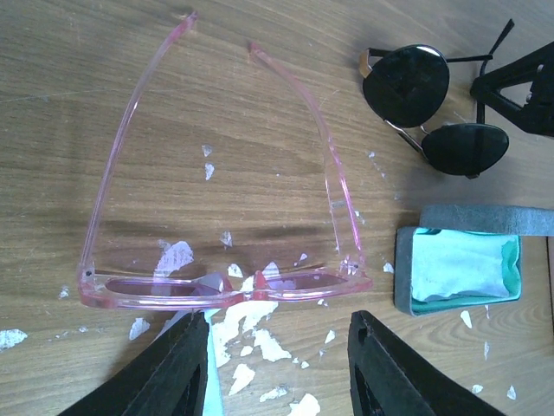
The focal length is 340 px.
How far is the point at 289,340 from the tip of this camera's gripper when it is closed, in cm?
12.5

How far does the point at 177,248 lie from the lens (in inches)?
6.99

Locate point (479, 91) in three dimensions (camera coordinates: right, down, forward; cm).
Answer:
(18.3, -10.8, 30.3)

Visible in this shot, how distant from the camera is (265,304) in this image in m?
0.203

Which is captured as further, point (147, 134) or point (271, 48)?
point (271, 48)

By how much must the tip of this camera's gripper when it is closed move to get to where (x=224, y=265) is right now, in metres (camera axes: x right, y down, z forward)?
(-0.029, -0.004, 0.095)

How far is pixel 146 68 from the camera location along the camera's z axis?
0.553ft

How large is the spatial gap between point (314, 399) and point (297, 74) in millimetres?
211

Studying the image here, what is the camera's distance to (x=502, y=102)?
0.282 meters

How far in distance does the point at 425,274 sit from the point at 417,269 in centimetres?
1.1

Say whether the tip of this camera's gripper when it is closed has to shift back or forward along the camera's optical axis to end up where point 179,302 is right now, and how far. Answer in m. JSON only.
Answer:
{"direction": "forward", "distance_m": 0.042}

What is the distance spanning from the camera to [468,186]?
310 mm

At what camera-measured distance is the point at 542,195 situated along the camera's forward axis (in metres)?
0.385

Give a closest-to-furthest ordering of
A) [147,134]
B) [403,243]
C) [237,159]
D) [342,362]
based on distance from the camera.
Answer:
[147,134] < [237,159] < [342,362] < [403,243]

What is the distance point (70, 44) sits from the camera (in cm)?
15.4

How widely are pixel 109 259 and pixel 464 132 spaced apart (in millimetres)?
249

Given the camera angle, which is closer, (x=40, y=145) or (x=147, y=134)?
(x=40, y=145)

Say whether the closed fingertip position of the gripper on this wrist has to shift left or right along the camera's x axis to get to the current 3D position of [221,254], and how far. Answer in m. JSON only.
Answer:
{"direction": "left", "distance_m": 0.031}

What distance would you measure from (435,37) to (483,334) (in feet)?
0.903

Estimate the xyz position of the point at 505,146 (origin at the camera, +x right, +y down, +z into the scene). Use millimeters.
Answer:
(174, -49, 254)

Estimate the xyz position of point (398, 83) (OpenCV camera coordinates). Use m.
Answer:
(0.081, -0.084, 0.222)

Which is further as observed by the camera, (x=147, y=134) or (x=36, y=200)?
(x=147, y=134)

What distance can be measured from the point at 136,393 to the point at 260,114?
17.2 centimetres

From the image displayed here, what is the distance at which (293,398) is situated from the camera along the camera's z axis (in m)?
0.213

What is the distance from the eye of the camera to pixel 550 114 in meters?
0.225

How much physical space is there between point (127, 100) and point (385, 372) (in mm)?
162

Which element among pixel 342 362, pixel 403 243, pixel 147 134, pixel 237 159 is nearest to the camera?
pixel 147 134
